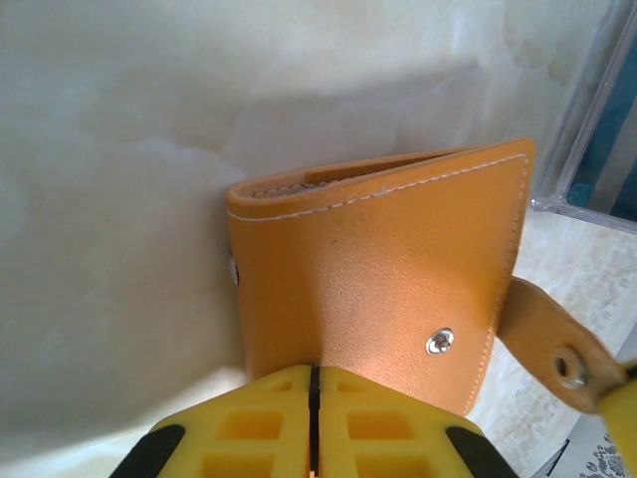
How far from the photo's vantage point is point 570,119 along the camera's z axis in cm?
15.7

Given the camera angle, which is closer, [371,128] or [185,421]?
[185,421]

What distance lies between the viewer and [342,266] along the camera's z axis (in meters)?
0.079

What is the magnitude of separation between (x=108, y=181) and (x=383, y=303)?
0.061 m

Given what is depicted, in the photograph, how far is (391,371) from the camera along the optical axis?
103 mm

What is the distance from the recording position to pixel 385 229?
0.080m

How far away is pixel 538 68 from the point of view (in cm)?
12.7

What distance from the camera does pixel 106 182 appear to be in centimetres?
6.2

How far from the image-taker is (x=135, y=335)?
76mm

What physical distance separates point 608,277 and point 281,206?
0.365m

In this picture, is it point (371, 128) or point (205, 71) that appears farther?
point (371, 128)

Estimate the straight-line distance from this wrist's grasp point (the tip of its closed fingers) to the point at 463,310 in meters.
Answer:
0.046

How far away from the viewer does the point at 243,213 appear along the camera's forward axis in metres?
0.069

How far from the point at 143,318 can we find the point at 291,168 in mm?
42

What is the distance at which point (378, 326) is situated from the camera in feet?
0.303

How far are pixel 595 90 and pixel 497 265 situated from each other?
0.106m

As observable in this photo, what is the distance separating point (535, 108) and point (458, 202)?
0.077 meters

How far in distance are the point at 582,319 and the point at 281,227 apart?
36.0cm

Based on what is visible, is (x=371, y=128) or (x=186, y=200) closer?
(x=186, y=200)

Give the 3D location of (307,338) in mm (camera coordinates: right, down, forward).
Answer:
(-1, 20, 84)

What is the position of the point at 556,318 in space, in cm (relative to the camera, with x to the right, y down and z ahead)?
(6.1, 1.9, 9.7)

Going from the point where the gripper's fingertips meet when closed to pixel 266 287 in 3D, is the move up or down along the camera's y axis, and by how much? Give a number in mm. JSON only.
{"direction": "up", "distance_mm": 26}

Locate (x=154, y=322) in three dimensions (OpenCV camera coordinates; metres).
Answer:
(-0.031, 0.016, 0.077)

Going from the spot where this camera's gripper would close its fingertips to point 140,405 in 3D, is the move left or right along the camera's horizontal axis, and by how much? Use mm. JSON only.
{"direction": "left", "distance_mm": 37}

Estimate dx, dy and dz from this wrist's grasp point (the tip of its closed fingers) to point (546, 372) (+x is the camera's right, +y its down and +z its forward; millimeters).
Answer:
(60, -1, 6)
